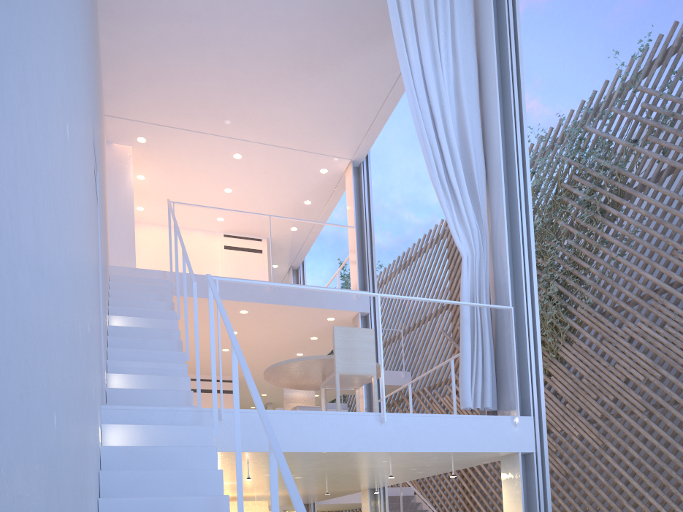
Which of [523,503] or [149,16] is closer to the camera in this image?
[523,503]

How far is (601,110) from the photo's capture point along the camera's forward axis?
5.26 m

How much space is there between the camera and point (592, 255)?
4875 mm

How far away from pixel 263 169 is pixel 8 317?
4.82 metres

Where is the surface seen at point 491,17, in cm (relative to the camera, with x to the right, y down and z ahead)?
(71, -102, 346)

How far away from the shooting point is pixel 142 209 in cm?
570

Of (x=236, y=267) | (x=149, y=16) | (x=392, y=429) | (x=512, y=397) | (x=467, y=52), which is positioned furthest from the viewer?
(x=236, y=267)

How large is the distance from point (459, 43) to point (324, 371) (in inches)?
65.6

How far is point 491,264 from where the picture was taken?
3079 millimetres

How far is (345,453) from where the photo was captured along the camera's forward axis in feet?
7.73

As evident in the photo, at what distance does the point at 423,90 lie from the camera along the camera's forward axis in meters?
3.29

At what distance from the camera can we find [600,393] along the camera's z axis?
4.43 metres

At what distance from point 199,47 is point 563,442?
361cm

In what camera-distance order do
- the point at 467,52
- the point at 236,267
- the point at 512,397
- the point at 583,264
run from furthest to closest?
the point at 236,267
the point at 583,264
the point at 467,52
the point at 512,397

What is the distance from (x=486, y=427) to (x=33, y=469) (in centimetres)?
228

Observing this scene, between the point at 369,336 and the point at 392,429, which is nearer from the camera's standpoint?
the point at 392,429

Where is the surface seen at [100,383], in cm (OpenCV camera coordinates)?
(-85, 42, 213)

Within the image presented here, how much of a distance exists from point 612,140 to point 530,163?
942mm

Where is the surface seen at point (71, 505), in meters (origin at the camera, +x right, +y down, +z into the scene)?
(-0.43, 0.37, 0.88)

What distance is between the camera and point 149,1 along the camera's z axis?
3941 mm

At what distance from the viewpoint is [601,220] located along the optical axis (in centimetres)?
488

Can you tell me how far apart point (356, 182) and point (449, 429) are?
9.89 feet

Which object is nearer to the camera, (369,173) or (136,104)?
(136,104)
